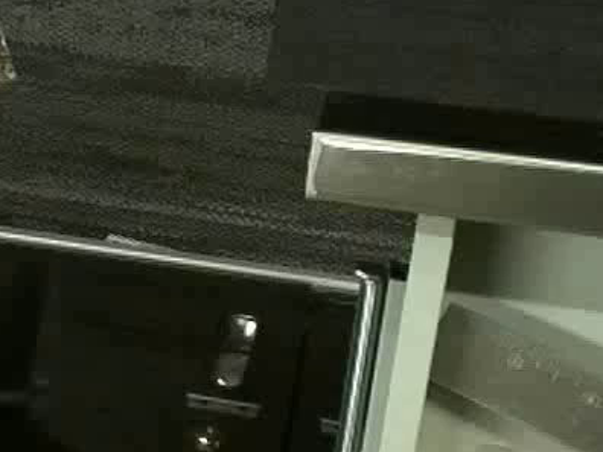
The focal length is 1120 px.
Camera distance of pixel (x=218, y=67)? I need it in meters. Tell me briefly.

In this image, the depth of pixel (x=218, y=67) is roughly 1.238 meters.

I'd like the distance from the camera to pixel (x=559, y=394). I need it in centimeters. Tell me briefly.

Pixel (x=559, y=394) appears at a camera distance of 36.9 centimeters.

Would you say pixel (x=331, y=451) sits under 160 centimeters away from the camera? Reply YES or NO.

YES.

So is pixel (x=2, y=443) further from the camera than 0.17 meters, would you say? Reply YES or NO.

NO.

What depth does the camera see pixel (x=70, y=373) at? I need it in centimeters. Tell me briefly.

From the lens, pixel (x=70, y=373) is about 77.6 centimeters away.

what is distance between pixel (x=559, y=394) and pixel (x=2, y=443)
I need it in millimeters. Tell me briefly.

The distance from pixel (x=559, y=394) to pixel (x=2, y=443) is 287 millimeters.

